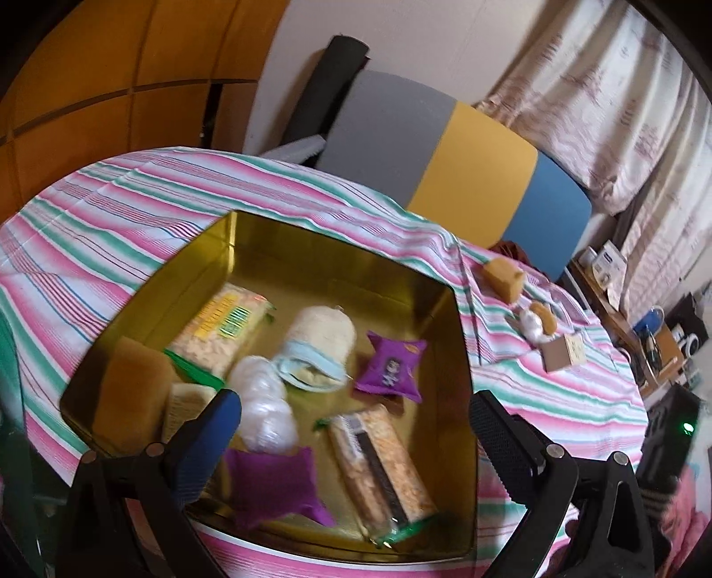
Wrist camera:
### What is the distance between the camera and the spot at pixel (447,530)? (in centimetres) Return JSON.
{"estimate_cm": 13.9}

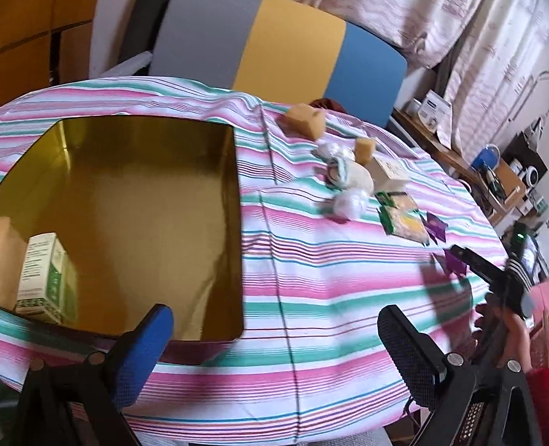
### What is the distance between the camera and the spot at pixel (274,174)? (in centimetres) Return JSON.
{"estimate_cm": 34.0}

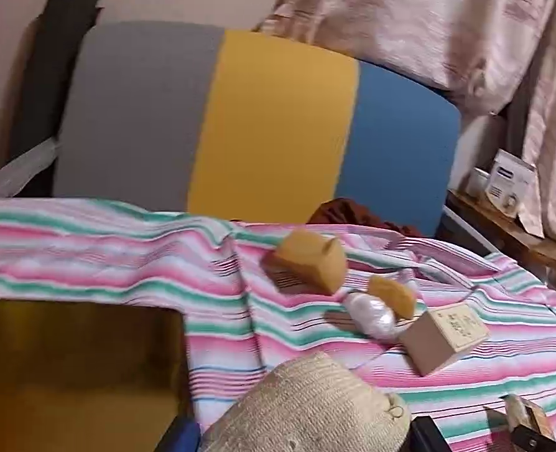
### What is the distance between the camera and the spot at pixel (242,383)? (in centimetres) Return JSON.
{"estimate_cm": 27.6}

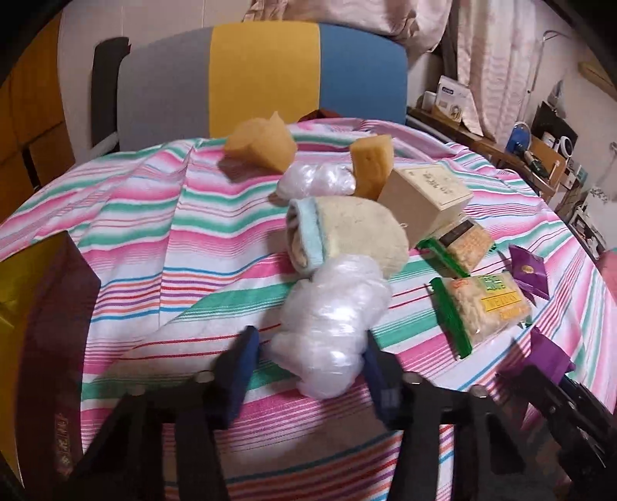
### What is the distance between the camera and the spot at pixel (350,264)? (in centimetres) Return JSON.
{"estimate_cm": 11.0}

